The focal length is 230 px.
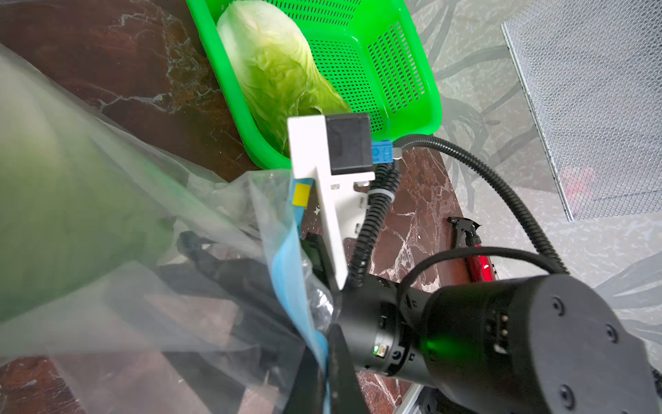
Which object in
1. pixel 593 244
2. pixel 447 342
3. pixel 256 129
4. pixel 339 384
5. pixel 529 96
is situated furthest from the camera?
pixel 593 244

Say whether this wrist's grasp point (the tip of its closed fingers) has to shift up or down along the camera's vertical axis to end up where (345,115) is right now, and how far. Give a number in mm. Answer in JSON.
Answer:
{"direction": "up", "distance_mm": 96}

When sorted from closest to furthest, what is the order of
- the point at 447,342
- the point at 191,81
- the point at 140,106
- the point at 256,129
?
the point at 447,342
the point at 256,129
the point at 140,106
the point at 191,81

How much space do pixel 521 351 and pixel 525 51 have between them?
21.89 inches

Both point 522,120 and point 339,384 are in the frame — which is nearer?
point 339,384

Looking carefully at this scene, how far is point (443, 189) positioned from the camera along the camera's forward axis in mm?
557

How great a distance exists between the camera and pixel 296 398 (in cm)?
6.2

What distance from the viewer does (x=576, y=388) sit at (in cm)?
7.8

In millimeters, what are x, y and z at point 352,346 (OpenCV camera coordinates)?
(13, 73, 128)

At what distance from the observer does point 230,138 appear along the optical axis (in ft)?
0.95

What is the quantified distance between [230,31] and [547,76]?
550mm

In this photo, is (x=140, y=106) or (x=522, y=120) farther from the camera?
(x=522, y=120)

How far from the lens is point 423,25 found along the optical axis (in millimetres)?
574

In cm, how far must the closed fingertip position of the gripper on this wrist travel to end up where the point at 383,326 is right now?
5.2

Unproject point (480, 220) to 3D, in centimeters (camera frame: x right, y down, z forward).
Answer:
(40.0, 3.6, 61.6)

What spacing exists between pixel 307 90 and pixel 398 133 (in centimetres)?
25.8

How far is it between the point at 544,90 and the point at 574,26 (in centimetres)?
9.5

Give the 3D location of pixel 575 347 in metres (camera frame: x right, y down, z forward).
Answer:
(0.089, 0.048, 0.084)

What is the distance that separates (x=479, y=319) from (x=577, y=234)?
1.972 ft

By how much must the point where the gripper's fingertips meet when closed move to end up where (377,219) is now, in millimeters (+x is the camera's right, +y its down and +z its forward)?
(28, -43, 40)

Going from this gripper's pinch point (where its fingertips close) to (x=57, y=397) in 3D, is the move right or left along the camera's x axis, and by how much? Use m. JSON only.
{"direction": "left", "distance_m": 0.207}

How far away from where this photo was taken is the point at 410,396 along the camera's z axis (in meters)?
0.37

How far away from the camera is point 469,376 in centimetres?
9.8

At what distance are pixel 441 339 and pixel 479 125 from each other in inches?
23.11

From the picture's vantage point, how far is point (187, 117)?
0.27 m

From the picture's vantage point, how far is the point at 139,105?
24.2cm

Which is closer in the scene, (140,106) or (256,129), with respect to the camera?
(256,129)
